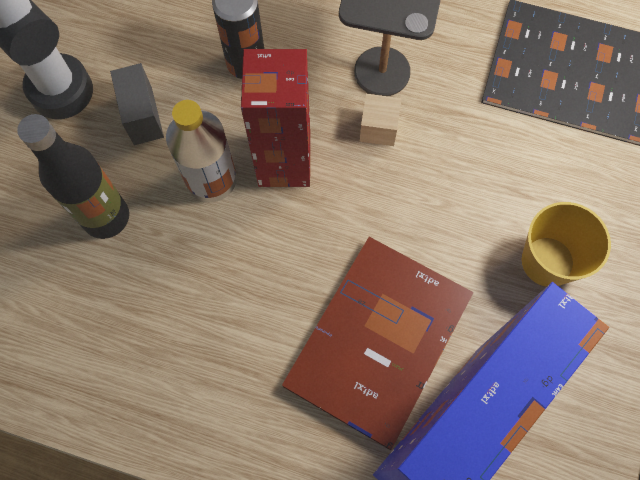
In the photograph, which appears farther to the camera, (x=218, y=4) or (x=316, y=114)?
(x=316, y=114)

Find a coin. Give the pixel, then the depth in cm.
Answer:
(416, 23), 77.4 cm

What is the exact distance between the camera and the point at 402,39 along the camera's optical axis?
0.970 metres

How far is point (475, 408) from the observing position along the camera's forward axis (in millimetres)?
527

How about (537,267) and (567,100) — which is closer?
(537,267)

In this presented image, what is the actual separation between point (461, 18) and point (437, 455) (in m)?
0.660

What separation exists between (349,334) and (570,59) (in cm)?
47.2

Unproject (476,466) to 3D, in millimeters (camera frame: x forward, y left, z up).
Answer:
(514, -112, -162)

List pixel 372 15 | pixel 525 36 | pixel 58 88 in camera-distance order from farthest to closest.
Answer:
pixel 525 36, pixel 58 88, pixel 372 15

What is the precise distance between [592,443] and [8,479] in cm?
127.7

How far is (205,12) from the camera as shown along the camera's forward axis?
3.235ft

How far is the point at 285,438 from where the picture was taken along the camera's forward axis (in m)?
0.802

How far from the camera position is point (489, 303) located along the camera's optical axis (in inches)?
33.49

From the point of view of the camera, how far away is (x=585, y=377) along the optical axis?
2.696ft

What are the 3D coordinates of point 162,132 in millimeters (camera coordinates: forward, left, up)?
(919, 202, 138)

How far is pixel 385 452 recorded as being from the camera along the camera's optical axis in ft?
2.614

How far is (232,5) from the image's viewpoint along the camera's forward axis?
32.66 inches

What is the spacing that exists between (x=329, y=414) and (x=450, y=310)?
183 millimetres

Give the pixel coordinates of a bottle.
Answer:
(201, 152)
